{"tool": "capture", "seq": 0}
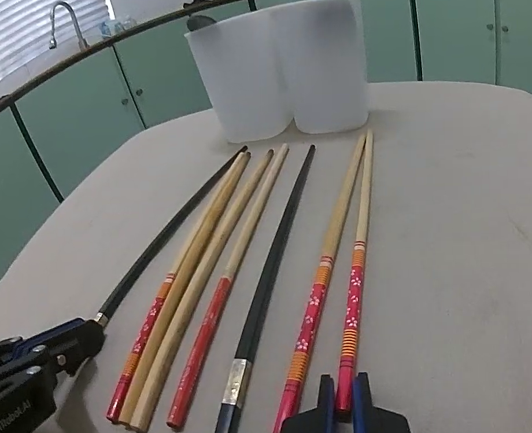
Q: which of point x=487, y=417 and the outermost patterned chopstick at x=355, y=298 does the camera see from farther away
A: outermost patterned chopstick at x=355, y=298
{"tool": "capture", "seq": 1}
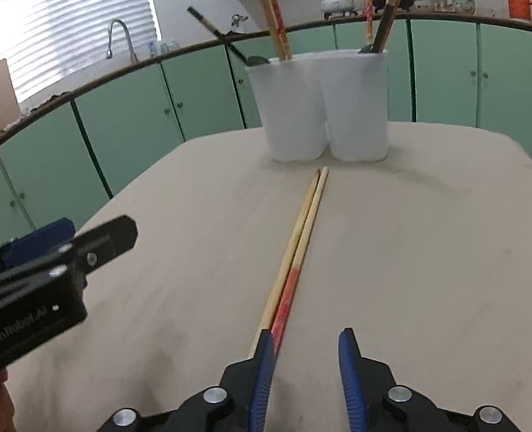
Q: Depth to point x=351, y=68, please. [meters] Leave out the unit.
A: 0.263
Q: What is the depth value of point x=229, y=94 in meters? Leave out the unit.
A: 1.757
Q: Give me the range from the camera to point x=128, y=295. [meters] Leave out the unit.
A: 0.221
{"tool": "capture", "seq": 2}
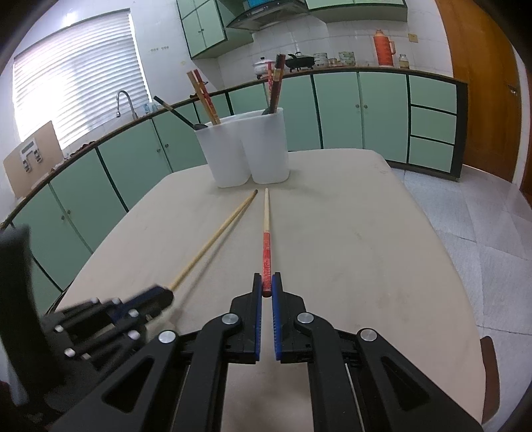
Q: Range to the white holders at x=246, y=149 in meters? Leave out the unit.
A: 0.319
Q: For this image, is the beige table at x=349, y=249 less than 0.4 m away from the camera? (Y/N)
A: Y
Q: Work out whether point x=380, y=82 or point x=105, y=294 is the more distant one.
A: point x=380, y=82
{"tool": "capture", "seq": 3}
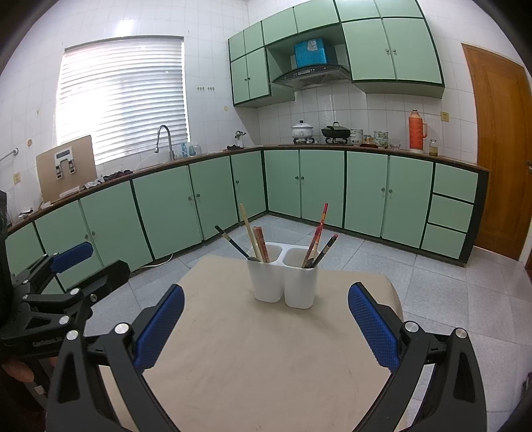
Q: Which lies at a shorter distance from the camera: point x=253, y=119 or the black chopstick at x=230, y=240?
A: black chopstick at x=230, y=240
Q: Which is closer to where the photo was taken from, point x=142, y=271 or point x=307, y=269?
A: point x=307, y=269
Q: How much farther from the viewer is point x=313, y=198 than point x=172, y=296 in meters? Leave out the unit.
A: 1.801
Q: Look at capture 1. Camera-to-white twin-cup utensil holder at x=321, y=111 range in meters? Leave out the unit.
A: 0.320
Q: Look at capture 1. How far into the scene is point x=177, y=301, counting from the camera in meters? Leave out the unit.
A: 0.201
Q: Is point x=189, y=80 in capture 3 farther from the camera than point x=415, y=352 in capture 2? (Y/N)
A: Y
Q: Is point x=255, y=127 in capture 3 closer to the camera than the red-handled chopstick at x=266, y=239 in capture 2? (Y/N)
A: N
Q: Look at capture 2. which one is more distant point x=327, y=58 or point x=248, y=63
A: point x=248, y=63
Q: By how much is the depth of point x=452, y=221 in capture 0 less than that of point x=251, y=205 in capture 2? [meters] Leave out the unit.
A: 0.137
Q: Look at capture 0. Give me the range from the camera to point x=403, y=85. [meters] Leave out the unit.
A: 0.392
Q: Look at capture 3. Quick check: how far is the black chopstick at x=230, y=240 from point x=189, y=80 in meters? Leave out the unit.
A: 2.299
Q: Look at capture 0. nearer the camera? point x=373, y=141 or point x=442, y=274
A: point x=442, y=274
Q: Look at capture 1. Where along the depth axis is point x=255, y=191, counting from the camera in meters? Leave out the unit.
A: 0.315
